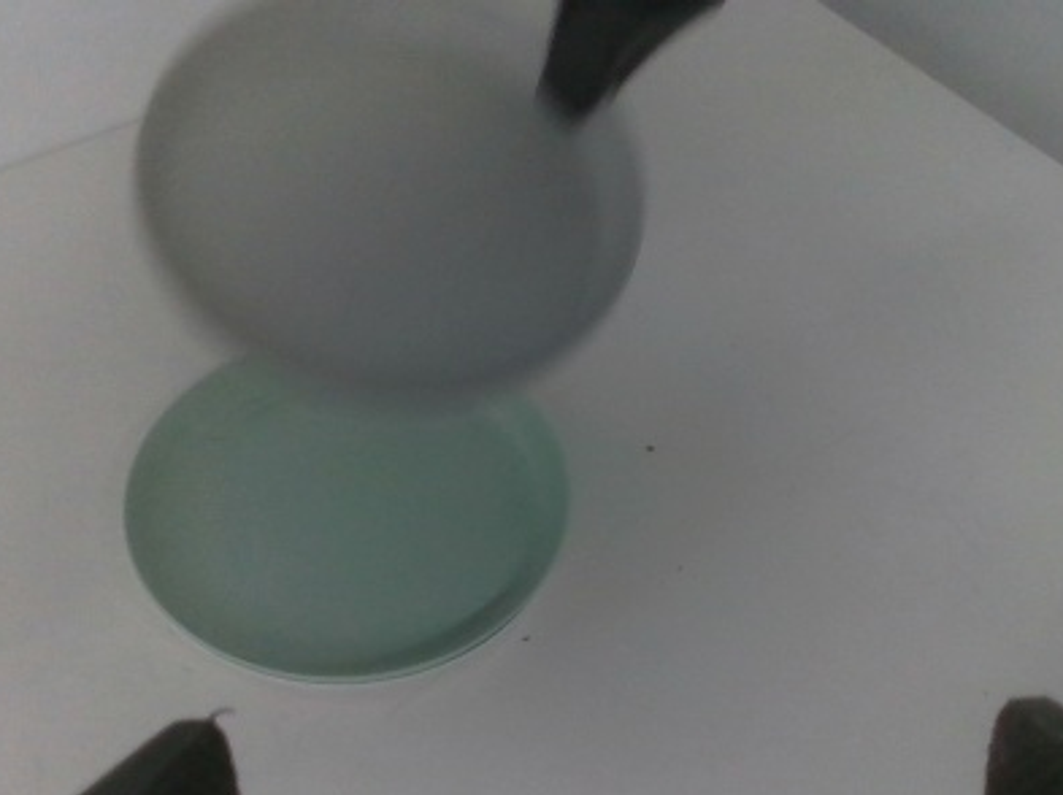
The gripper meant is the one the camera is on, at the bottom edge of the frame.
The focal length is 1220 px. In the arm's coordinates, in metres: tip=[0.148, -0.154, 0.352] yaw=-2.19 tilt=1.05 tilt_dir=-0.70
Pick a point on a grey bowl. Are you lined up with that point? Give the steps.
Grey bowl: at (396, 193)
Going straight down, the gripper lands: below the picture
Offset right in the picture ≈ -0.039 m
Offset up in the picture ≈ 0.288 m
Picture right, in the arm's axes = (cos(yaw), sin(yaw)) = (cos(-2.19), sin(-2.19)) = (-0.580, -0.814)
Picture up, in the arm's axes = (-sin(yaw), cos(yaw)) = (0.814, -0.580)
Move = offset right * picture right + offset up * picture up = -0.039 * (-0.580, -0.814) + 0.288 * (0.814, -0.580) = (0.257, -0.135) m
Target = tip + move = (0.148, -0.154) + (0.257, -0.135) = (0.405, -0.289) m
Distance to move = sqrt(0.257^2 + (-0.135)^2) = 0.290 m
Lined up (within 0.02 m)? 0.290 >= 0.02, so no
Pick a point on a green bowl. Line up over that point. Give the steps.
Green bowl: at (344, 528)
Going straight down, the gripper lands: below the picture
Offset right in the picture ≈ -0.060 m
Offset up in the picture ≈ 0.267 m
Picture right, in the arm's axes = (cos(yaw), sin(yaw)) = (cos(-2.19), sin(-2.19)) = (-0.580, -0.814)
Picture up, in the arm's axes = (-sin(yaw), cos(yaw)) = (0.814, -0.580)
Move = offset right * picture right + offset up * picture up = -0.060 * (-0.580, -0.814) + 0.267 * (0.814, -0.580) = (0.252, -0.106) m
Target = tip + move = (0.148, -0.154) + (0.252, -0.106) = (0.400, -0.260) m
Distance to move = sqrt(0.252^2 + (-0.106)^2) = 0.273 m
Already lined up (within 0.02 m)? 0.273 >= 0.02, so no
